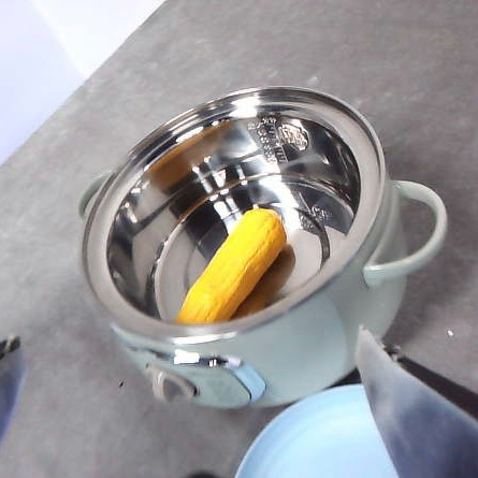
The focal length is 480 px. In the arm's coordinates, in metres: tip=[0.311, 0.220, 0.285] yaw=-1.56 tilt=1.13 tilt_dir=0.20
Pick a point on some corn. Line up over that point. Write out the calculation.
Corn: pixel (234, 266)
Going straight down, the gripper lands: below the image
Offset right in the image ≈ -0.032 m
Offset up in the image ≈ 0.176 m
Image right, in the arm's axes = (cos(yaw), sin(yaw)) = (cos(-1.56), sin(-1.56)) = (0.011, -1.000)
Image up, in the arm's axes = (-sin(yaw), cos(yaw)) = (1.000, 0.011)
Move = offset right × image right + offset up × image up = -0.032 × (0.011, -1.000) + 0.176 × (1.000, 0.011) = (0.176, 0.034) m
Goal = tip + move = (0.311, 0.220) + (0.176, 0.034) = (0.487, 0.254) m
Distance to move = √(0.176² + 0.034²) = 0.179 m
Already lined up (within 0.02 m)? 0.179 ≥ 0.02, so no
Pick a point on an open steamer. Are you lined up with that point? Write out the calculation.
Open steamer: pixel (273, 344)
Going straight down, the gripper lands: below the image
Offset right in the image ≈ -0.005 m
Offset up in the image ≈ 0.090 m
Image right, in the arm's axes = (cos(yaw), sin(yaw)) = (cos(-1.56), sin(-1.56)) = (0.011, -1.000)
Image up, in the arm's axes = (-sin(yaw), cos(yaw)) = (1.000, 0.011)
Move = offset right × image right + offset up × image up = -0.005 × (0.011, -1.000) + 0.090 × (1.000, 0.011) = (0.090, 0.006) m
Goal = tip + move = (0.311, 0.220) + (0.090, 0.006) = (0.401, 0.226) m
Distance to move = √(0.090² + 0.006²) = 0.090 m
Lined up (within 0.02 m)? 0.090 ≥ 0.02, so no
